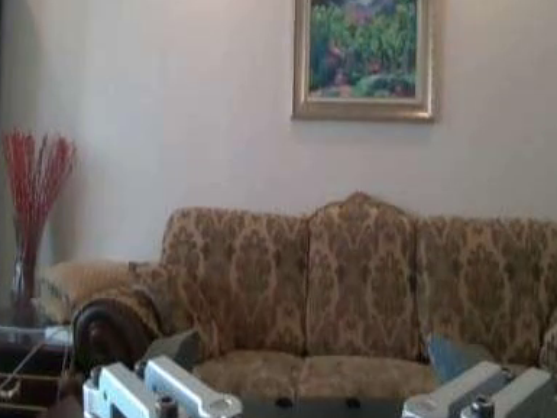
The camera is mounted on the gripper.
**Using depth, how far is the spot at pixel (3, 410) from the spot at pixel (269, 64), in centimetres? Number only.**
180

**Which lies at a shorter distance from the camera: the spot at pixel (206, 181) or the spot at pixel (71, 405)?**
spot at pixel (71, 405)

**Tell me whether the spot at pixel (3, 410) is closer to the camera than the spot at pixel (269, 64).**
yes

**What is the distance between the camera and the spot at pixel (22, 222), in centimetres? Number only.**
261

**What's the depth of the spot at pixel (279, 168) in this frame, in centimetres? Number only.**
268

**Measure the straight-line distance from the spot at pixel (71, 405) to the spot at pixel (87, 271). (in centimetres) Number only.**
112

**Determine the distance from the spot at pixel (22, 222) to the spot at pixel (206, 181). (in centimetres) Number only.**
102

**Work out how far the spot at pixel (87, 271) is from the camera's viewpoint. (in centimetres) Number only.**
227

